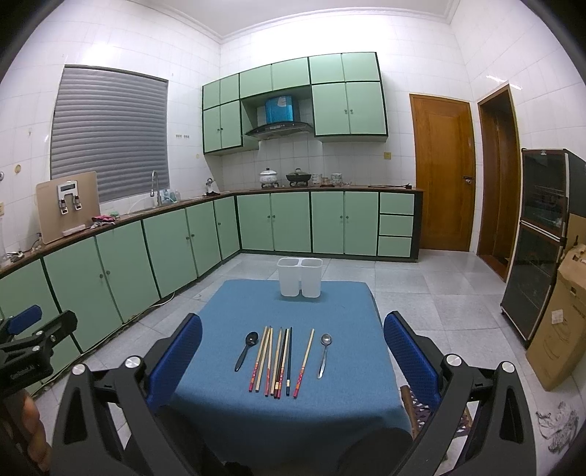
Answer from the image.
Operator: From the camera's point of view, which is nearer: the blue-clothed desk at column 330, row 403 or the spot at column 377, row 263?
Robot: the blue-clothed desk at column 330, row 403
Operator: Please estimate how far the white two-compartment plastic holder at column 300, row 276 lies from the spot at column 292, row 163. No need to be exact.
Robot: around 8ft
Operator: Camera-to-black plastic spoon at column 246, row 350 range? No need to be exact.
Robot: around 2ft
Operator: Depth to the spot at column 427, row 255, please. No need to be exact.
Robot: around 8ft
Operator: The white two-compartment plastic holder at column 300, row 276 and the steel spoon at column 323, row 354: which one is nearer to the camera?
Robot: the steel spoon
